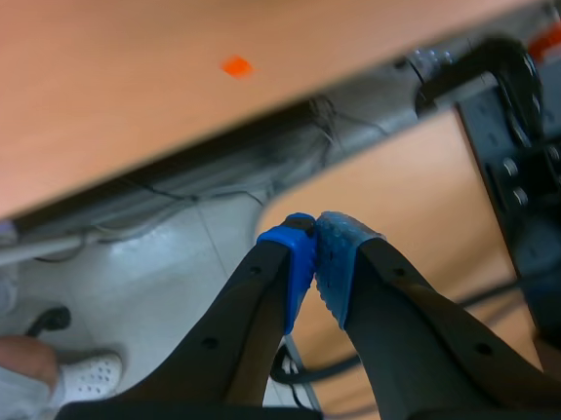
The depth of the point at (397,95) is 97.4 centimeters.
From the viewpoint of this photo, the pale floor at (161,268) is 111.4 centimeters away.
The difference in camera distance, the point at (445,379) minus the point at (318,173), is -31.6 centimeters.
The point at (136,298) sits 111.5 centimeters from the camera.
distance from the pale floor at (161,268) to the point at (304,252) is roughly 107.0 centimeters
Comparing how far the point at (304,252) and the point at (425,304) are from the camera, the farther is the point at (304,252).
